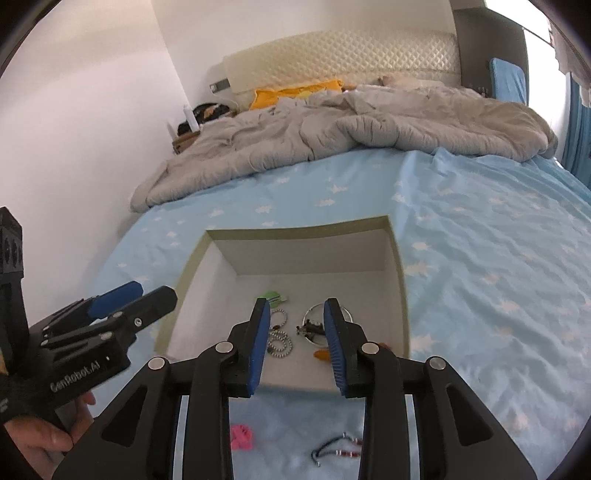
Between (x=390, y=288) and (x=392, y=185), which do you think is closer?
(x=390, y=288)

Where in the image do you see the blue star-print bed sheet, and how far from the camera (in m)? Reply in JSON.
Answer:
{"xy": [480, 259], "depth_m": 0.266}

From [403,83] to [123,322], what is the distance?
155.2 centimetres

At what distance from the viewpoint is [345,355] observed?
7.6 centimetres

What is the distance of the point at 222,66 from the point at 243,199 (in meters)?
1.515

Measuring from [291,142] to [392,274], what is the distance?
1.595 ft

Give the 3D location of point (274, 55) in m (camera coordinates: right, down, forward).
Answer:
(-0.123, -1.295, 1.135)

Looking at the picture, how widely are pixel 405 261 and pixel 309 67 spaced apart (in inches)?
58.66

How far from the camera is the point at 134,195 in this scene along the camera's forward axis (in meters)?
0.672

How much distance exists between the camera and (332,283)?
31.5 centimetres

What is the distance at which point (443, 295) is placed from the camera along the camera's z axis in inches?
9.96

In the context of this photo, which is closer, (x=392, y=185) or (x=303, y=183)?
(x=392, y=185)

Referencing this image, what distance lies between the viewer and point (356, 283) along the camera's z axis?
30.3cm

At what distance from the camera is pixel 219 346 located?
2.97 inches

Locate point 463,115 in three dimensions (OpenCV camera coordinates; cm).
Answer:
(63.4, -48.7, 55.7)

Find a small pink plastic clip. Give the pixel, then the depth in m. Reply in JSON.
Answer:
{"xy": [242, 436], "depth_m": 0.182}

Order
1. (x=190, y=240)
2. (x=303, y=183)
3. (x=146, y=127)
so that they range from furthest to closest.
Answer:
(x=146, y=127)
(x=303, y=183)
(x=190, y=240)

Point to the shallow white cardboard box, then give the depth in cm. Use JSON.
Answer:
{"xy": [401, 281], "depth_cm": 18.5}

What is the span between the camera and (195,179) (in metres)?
0.617

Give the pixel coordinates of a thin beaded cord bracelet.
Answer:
[338,451]

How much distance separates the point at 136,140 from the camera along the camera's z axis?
1.054m
